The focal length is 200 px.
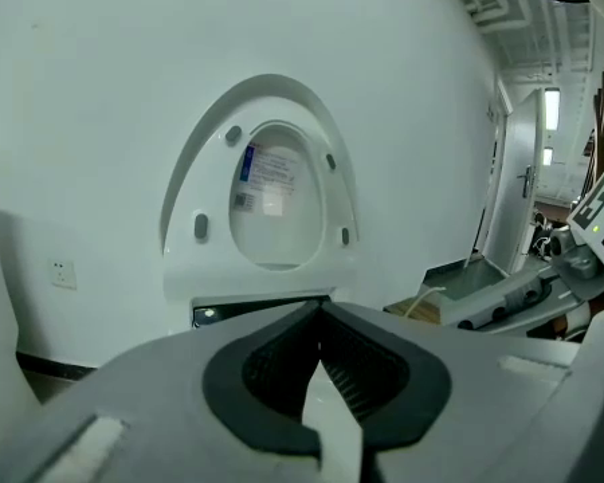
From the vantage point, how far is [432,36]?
58.2 centimetres

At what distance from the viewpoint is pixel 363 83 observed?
532 millimetres

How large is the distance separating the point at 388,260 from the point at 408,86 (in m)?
0.81

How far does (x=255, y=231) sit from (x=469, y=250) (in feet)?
6.64

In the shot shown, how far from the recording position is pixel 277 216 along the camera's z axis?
1.488ft

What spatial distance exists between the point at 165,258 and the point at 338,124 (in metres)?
0.58

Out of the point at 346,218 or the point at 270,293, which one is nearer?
the point at 270,293

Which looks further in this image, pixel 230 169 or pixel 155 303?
pixel 155 303

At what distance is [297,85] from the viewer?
15.37 inches

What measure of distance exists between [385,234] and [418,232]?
0.955ft

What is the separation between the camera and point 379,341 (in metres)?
0.07

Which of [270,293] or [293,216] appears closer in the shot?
[270,293]

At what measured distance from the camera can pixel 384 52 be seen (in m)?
0.52

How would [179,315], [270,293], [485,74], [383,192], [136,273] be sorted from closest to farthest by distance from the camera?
1. [179,315]
2. [270,293]
3. [136,273]
4. [383,192]
5. [485,74]

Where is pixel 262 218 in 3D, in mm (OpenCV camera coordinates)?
(-87, -50, 437)

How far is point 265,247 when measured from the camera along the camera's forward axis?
443mm

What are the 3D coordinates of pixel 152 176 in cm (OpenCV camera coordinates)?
(-34.5, -13.6, 39.0)

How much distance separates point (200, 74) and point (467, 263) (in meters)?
2.42

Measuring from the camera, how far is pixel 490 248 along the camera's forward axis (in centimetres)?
201.1

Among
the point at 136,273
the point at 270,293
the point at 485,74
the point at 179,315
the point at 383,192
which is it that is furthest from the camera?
the point at 485,74

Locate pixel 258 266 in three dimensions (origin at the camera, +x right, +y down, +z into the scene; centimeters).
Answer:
(-7.6, 4.4, 35.6)

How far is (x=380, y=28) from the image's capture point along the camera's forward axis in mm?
466

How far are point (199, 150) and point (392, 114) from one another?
71.0cm
